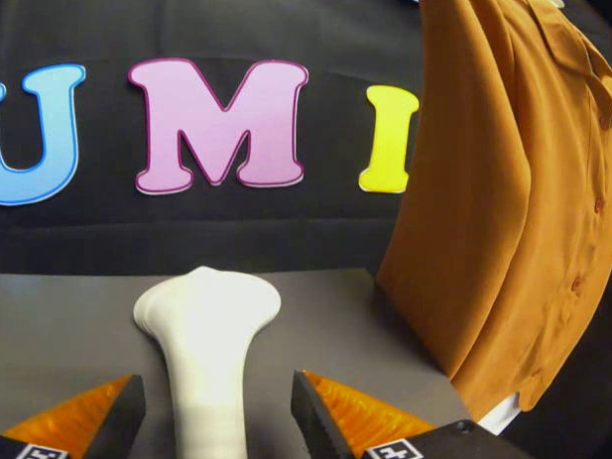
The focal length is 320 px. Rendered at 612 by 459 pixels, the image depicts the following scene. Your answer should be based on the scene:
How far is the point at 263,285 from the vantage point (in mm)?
262

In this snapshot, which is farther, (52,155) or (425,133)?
(52,155)

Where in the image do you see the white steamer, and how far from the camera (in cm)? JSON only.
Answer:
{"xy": [211, 390], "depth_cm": 14.8}

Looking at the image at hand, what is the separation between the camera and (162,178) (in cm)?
60.7

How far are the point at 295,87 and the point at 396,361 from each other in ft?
2.055

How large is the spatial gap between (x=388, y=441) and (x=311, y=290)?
0.746 feet

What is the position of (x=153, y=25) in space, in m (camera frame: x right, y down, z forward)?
(-0.258, -0.472, 0.465)

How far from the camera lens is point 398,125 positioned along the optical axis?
803 millimetres

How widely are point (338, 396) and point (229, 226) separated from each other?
63.3 cm

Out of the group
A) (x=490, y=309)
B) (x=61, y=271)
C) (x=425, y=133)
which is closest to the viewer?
(x=490, y=309)

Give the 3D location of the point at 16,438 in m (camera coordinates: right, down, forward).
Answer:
(-0.086, 0.080, 0.050)

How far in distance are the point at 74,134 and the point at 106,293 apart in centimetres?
44.7

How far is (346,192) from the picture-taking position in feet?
2.691

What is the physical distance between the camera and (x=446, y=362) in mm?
218

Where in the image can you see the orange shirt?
(519, 191)

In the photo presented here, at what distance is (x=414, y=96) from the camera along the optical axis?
0.789m

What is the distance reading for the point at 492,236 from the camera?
18.3cm

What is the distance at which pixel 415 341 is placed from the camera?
256mm

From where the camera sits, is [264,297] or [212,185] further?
[212,185]
